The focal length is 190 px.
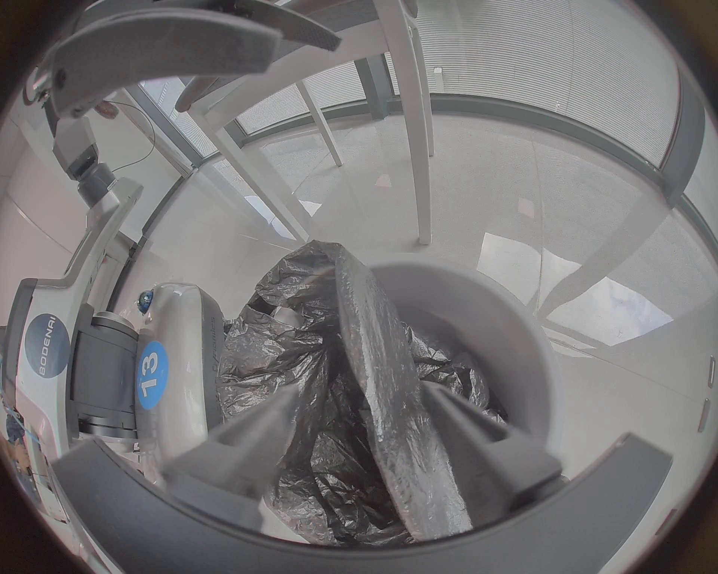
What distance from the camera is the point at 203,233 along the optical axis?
838mm

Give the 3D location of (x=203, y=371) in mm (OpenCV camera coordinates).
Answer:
(-206, 110, 203)

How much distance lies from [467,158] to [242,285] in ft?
2.67

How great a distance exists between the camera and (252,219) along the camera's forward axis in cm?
69.8

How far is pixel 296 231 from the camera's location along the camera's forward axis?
1.595ft

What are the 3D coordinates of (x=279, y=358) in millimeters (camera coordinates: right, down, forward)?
(-58, 51, 131)

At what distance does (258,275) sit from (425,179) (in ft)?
1.66

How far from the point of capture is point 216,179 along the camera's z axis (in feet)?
3.96

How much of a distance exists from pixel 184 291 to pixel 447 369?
1.291 ft

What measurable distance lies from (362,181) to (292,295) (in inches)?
22.16

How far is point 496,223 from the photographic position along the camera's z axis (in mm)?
375

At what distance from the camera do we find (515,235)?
34.7 centimetres

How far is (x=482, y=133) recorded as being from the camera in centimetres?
52.5

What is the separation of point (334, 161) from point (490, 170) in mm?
565

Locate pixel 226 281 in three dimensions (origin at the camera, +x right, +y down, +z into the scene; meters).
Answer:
(-0.455, -0.022, 0.589)

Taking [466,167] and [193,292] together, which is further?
[466,167]

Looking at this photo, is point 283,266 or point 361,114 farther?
point 361,114

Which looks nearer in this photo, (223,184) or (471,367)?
(471,367)

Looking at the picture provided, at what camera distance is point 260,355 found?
12.7 centimetres

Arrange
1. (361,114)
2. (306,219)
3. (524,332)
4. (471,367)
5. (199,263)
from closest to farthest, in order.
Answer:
(524,332) < (471,367) < (306,219) < (199,263) < (361,114)

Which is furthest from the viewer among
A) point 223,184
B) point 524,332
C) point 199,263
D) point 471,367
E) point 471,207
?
point 223,184

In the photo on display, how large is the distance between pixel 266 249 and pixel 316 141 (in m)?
0.69

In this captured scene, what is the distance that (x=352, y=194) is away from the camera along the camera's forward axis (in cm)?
56.0
